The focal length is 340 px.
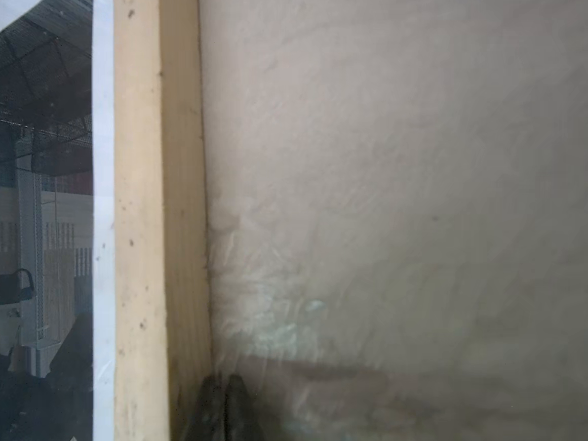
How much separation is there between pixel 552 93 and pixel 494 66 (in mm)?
11

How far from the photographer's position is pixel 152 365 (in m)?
0.091

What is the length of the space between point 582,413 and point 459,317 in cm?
2.2

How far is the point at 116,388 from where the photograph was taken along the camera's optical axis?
0.312ft

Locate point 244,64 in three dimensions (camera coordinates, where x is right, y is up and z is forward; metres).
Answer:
(-0.015, 0.044, 0.100)

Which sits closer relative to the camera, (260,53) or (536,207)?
(536,207)

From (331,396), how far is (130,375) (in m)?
0.056

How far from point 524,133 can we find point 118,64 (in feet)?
0.349

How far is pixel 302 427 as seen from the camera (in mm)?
93

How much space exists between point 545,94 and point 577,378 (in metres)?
0.050

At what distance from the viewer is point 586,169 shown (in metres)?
0.076

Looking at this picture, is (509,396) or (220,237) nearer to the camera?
(509,396)

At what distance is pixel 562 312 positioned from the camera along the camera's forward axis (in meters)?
0.077

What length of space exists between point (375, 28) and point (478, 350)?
7.2 centimetres

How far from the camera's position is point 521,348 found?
0.079 meters

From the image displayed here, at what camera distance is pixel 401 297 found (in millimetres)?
86

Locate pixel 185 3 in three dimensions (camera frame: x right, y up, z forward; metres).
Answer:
(-0.035, 0.065, 0.102)

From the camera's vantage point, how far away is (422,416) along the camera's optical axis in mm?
84

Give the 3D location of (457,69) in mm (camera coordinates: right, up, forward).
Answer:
(34, 31, 83)

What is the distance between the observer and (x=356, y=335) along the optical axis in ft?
0.293

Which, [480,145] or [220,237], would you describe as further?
[220,237]
